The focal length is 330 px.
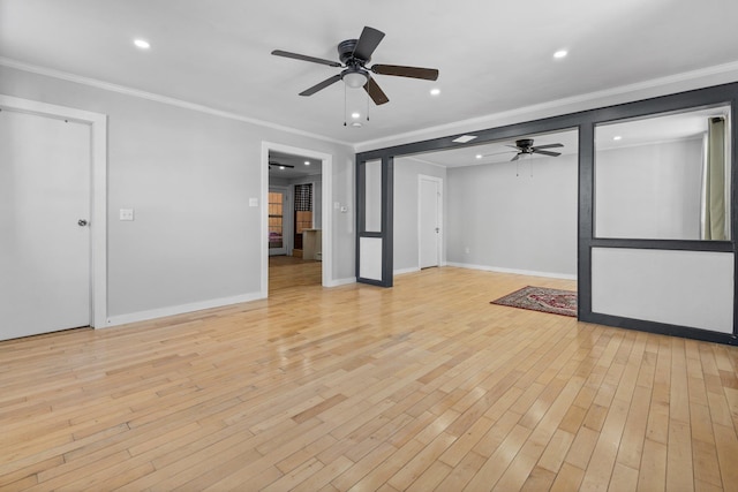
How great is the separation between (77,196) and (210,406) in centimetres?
290

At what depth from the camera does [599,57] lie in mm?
2859

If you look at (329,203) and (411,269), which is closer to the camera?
(329,203)

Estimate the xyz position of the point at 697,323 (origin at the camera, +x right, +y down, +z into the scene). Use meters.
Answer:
(3.12, 0.73, 3.15)

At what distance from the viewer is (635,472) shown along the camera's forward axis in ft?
4.72

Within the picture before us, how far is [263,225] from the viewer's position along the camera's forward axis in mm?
4785

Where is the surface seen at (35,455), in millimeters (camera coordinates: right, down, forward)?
(-1555, 978, 1542)

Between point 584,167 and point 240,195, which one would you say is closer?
point 584,167

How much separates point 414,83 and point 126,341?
12.2 ft

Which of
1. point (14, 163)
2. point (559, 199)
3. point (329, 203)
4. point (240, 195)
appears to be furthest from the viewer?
point (559, 199)

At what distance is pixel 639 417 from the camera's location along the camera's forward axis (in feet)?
6.12

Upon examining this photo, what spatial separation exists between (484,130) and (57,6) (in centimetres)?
432

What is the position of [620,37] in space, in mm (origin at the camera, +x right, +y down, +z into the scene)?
(1945, -1611, 2555)

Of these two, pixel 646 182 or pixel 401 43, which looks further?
pixel 646 182

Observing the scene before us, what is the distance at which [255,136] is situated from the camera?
4.66m

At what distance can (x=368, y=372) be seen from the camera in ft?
7.91

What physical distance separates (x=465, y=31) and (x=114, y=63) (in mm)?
3065

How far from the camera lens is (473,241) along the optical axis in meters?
8.12

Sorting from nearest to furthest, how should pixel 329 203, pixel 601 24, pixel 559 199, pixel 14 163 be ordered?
pixel 601 24, pixel 14 163, pixel 329 203, pixel 559 199

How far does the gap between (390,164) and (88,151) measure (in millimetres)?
4026

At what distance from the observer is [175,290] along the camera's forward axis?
3.96 metres

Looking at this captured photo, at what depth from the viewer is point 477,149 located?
20.5ft

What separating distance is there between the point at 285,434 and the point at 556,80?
3859mm
